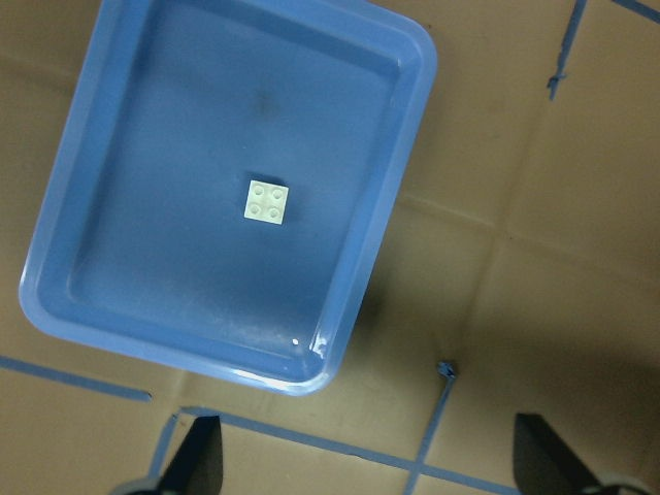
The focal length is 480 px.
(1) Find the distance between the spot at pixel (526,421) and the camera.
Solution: 13.8 cm
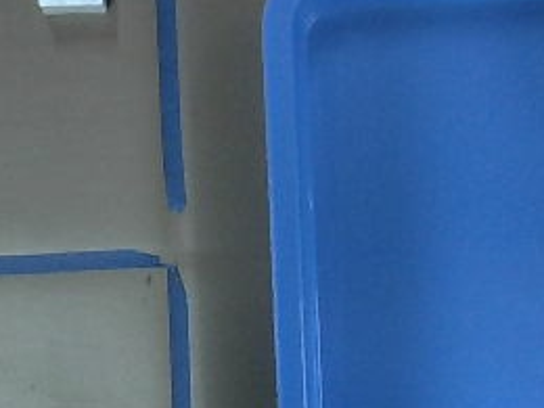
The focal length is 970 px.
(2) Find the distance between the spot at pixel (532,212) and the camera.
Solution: 51.7 cm
